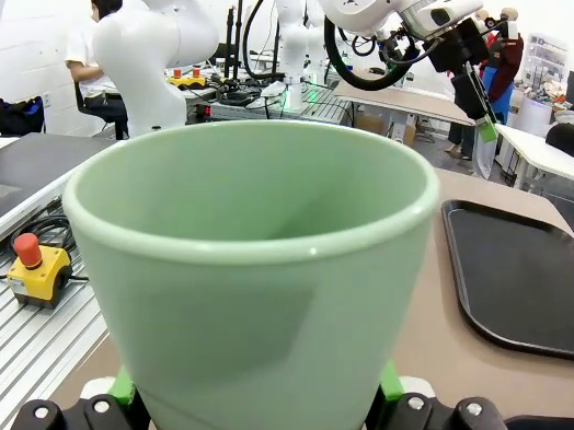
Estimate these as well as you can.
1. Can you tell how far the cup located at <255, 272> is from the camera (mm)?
55 millimetres
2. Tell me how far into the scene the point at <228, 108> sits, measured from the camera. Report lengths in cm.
168.9 centimetres
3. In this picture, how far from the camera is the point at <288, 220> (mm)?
130 millimetres
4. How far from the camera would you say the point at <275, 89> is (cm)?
168.0 centimetres
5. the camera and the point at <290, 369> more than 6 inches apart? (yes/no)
no
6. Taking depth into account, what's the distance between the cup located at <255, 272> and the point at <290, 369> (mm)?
23 millimetres
